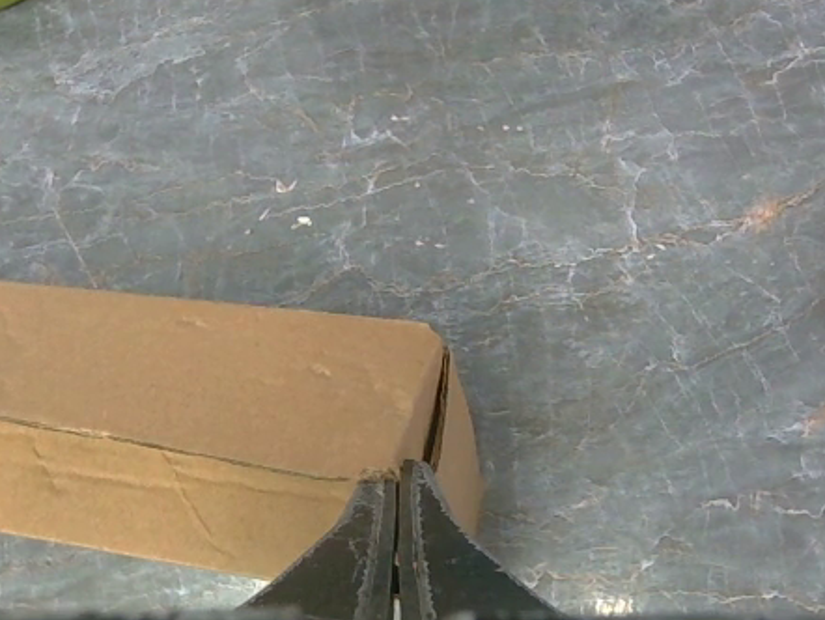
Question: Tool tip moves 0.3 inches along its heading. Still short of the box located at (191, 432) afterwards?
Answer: Yes

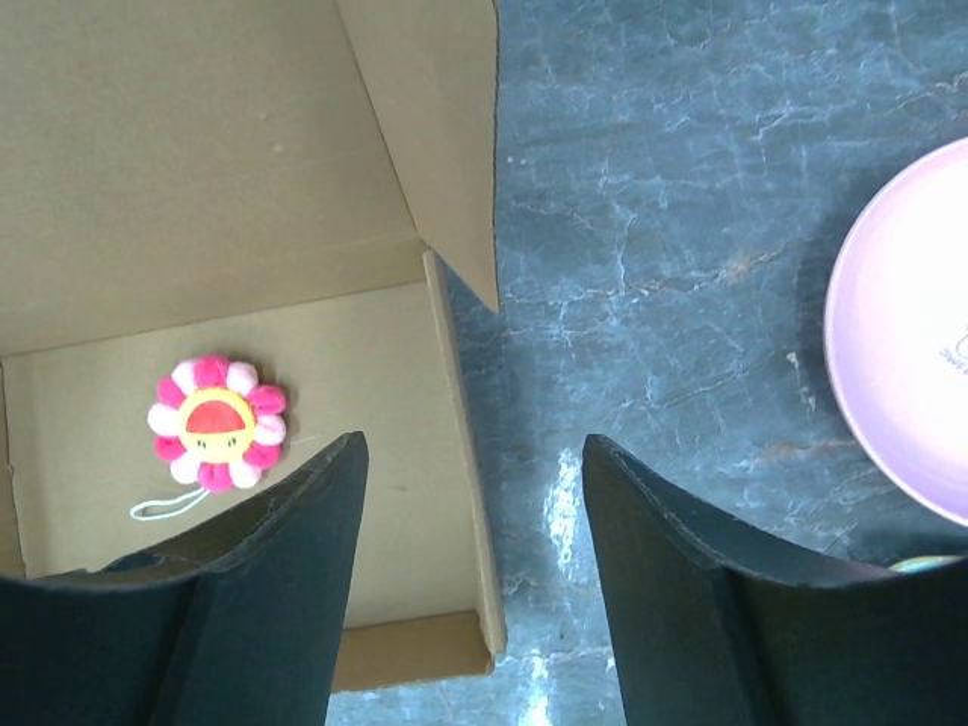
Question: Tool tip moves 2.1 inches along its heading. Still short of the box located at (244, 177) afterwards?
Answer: Yes

